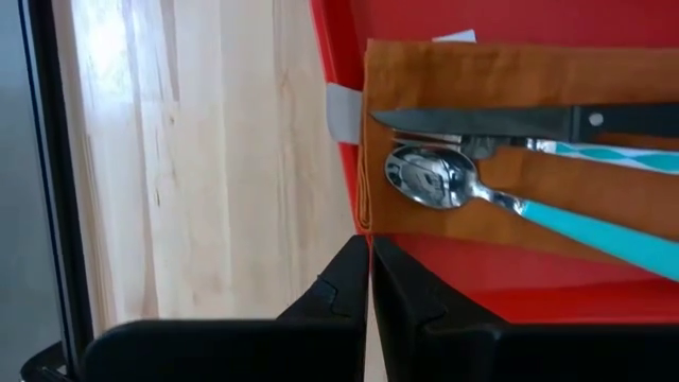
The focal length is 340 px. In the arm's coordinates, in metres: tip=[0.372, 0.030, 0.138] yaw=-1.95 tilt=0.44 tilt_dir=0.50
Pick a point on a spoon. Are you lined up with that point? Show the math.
Spoon: pixel (432, 174)
Where the gripper would land: (418, 215)
Offset right in the picture ≈ 0.009 m
Offset up in the picture ≈ 0.024 m
Picture right, in the arm's axes = (cos(yaw), sin(yaw)) = (cos(-1.95), sin(-1.95)) = (-0.370, -0.929)
Picture up, in the arm's axes = (-sin(yaw), cos(yaw)) = (0.929, -0.370)
Move = offset right × picture right + offset up × picture up = 0.009 × (-0.370, -0.929) + 0.024 × (0.929, -0.370) = (0.019, -0.017) m
New position = tip + move = (0.372, 0.030) + (0.019, -0.017) = (0.391, 0.013) m
Length of the move = √(0.019² + (-0.017)²) = 0.025 m
Lined up (within 0.02 m)? 0.025 ≥ 0.02, so no
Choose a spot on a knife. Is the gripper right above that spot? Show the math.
Knife: pixel (567, 123)
Where the gripper would land: (418, 215)
Offset right in the picture ≈ 0.073 m
Offset up in the picture ≈ 0.049 m
Picture right, in the arm's axes = (cos(yaw), sin(yaw)) = (cos(-1.95), sin(-1.95)) = (-0.370, -0.929)
Picture up, in the arm's axes = (-sin(yaw), cos(yaw)) = (0.929, -0.370)
Move = offset right × picture right + offset up × picture up = 0.073 × (-0.370, -0.929) + 0.049 × (0.929, -0.370) = (0.019, -0.086) m
New position = tip + move = (0.372, 0.030) + (0.019, -0.086) = (0.391, -0.056) m
Length of the move = √(0.019² + (-0.086)²) = 0.088 m
Lined up (within 0.02 m)? 0.088 ≥ 0.02, so no
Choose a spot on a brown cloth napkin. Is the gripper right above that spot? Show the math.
Brown cloth napkin: pixel (422, 74)
Where the gripper would land: (418, 215)
Offset right in the picture ≈ 0.003 m
Offset up in the picture ≈ 0.079 m
Picture right, in the arm's axes = (cos(yaw), sin(yaw)) = (cos(-1.95), sin(-1.95)) = (-0.370, -0.929)
Picture up, in the arm's axes = (-sin(yaw), cos(yaw)) = (0.929, -0.370)
Move = offset right × picture right + offset up × picture up = 0.003 × (-0.370, -0.929) + 0.079 × (0.929, -0.370) = (0.072, -0.032) m
New position = tip + move = (0.372, 0.030) + (0.072, -0.032) = (0.444, -0.002) m
Length of the move = √(0.072² + (-0.032)²) = 0.079 m
Lined up (within 0.02 m)? 0.079 ≥ 0.02, so no
